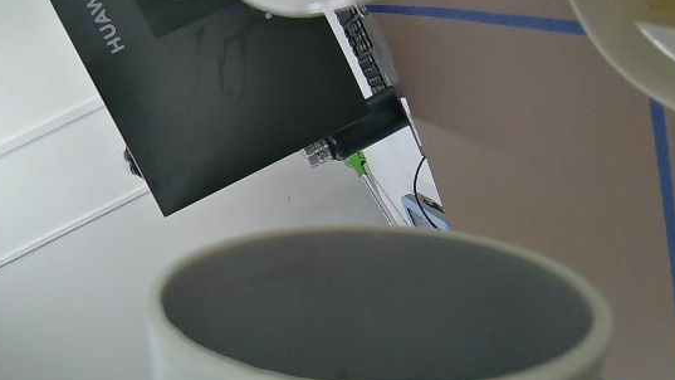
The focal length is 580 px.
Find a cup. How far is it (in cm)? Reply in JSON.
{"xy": [392, 373], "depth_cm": 14.1}
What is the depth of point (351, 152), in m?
0.930
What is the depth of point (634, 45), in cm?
17.0
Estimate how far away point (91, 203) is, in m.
2.614
